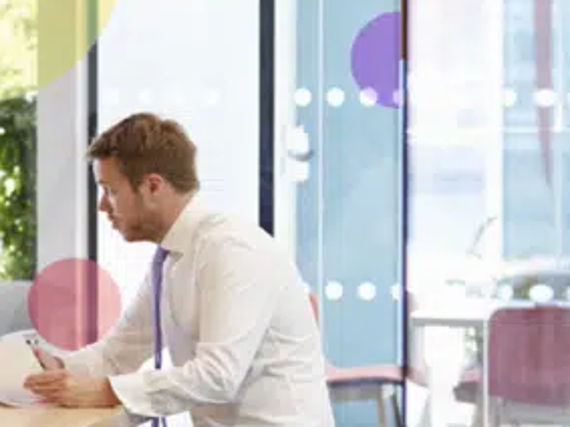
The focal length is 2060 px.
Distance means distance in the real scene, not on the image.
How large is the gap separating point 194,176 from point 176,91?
159cm

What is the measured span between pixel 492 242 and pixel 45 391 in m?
2.01

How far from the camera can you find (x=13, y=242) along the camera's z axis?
18.9ft

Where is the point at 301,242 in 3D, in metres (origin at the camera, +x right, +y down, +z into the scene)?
(0.04, 0.08, 5.86)

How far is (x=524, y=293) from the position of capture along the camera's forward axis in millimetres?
5822

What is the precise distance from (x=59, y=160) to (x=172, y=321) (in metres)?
1.58

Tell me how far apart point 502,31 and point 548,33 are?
129mm

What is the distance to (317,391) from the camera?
13.8 ft

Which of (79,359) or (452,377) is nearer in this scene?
(79,359)

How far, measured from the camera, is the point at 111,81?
5794mm

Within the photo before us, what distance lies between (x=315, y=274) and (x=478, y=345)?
0.50 metres

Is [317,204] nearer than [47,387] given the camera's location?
No

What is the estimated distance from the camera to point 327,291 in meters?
5.89

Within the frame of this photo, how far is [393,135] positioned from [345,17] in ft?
1.20

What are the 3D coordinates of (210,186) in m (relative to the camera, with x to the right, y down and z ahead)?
(-0.21, -0.08, 5.83)

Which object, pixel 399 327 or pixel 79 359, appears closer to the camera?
pixel 79 359

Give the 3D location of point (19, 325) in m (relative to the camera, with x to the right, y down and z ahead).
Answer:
(-0.75, 0.31, 5.75)

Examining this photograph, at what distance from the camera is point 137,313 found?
4.48m

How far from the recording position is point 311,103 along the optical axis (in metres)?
5.88

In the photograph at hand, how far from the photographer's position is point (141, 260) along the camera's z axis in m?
5.80

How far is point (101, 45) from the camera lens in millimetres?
5781
